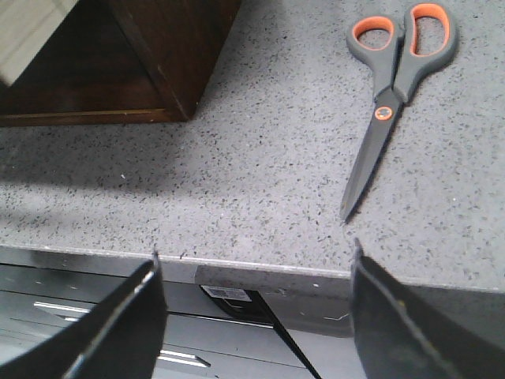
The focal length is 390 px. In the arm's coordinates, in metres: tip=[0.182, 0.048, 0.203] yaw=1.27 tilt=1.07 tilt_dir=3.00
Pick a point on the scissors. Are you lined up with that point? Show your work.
Scissors: pixel (398, 73)
Spot straight below the gripper: (313, 365)
Error right in the picture ≈ 0.083 m
Error up in the picture ≈ 0.174 m
Picture right, in the arm's axes = (cos(yaw), sin(yaw)) = (cos(1.27), sin(1.27)) = (0.296, 0.955)
Picture up, in the arm's axes = (-sin(yaw), cos(yaw)) = (-0.955, 0.296)
Move = error right * picture right + error up * picture up = 0.083 * (0.296, 0.955) + 0.174 * (-0.955, 0.296) = (-0.142, 0.131) m
New position = tip + move = (0.182, 0.048) + (-0.142, 0.131) = (0.040, 0.179) m
Distance to move = sqrt((-0.142)^2 + 0.131^2) = 0.193 m
Lined up (within 0.02 m)? 0.193 >= 0.02, so no
